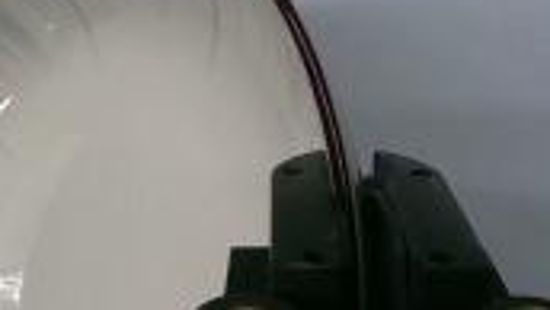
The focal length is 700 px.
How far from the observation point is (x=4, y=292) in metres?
0.21

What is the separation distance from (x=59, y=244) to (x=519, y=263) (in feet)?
0.42

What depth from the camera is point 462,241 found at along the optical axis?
0.266ft

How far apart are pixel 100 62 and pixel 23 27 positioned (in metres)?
0.03

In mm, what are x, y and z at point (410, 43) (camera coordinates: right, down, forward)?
(36, -30, 185)

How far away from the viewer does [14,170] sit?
21.3 cm

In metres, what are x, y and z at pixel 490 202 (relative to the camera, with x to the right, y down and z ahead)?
(0.048, 0.011, 0.154)

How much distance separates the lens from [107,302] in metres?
0.19

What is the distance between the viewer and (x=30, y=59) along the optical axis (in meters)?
0.21

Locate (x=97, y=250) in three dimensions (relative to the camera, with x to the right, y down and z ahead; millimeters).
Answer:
(-50, 27, 196)

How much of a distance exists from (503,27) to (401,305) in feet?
0.38

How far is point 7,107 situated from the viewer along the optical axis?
211mm

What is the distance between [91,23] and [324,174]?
4.57 inches

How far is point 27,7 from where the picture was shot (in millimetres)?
200

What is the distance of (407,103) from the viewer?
0.18 meters

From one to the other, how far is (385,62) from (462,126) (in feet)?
0.10

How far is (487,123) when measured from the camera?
0.16 metres

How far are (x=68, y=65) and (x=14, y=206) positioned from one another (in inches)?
1.84
